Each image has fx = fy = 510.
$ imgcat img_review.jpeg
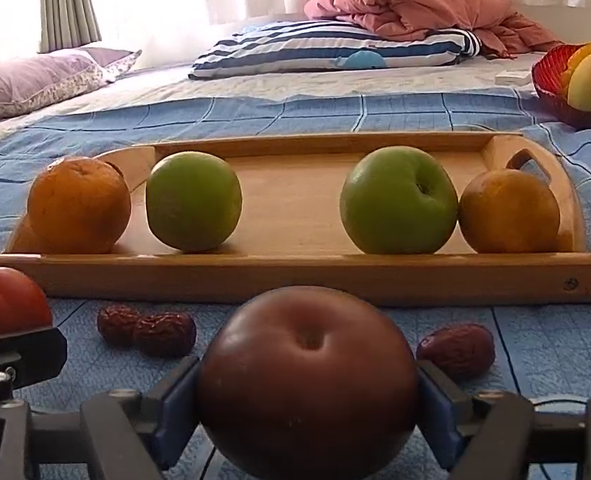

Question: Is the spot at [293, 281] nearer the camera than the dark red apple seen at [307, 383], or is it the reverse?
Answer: the dark red apple seen at [307, 383]

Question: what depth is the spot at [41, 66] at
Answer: ~136.7 centimeters

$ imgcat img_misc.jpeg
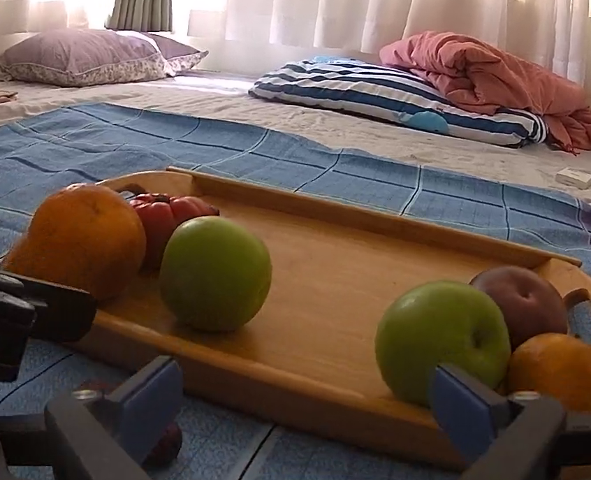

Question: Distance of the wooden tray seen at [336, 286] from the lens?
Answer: ~33.4 centimeters

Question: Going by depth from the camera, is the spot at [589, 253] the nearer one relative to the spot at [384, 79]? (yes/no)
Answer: yes

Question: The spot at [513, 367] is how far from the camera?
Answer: ~20.5 centimeters

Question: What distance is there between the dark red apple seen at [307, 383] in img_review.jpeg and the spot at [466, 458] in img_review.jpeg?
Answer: ~4.5 centimeters

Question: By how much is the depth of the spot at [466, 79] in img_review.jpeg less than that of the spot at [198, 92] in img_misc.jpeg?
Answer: 33.5 centimeters

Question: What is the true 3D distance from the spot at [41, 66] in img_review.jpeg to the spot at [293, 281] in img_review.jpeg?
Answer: ~145.4 centimeters

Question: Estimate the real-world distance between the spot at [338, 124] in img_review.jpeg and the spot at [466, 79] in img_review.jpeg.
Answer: ~48.1 centimeters

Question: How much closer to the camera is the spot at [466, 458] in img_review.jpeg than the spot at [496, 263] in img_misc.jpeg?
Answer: 33.1 centimeters

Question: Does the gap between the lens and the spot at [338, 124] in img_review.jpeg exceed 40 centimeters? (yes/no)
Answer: yes

